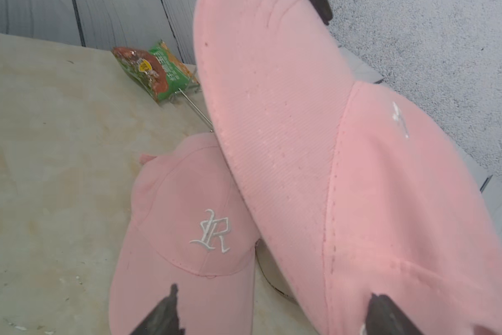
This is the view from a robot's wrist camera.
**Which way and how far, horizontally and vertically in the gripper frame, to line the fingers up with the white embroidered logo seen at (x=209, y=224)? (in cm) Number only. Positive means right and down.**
(-7.6, 12.3)

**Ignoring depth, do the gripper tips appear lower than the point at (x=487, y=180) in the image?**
yes

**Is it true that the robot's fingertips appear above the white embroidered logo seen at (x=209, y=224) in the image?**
no

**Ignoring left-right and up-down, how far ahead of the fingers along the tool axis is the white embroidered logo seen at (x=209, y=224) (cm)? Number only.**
17.1

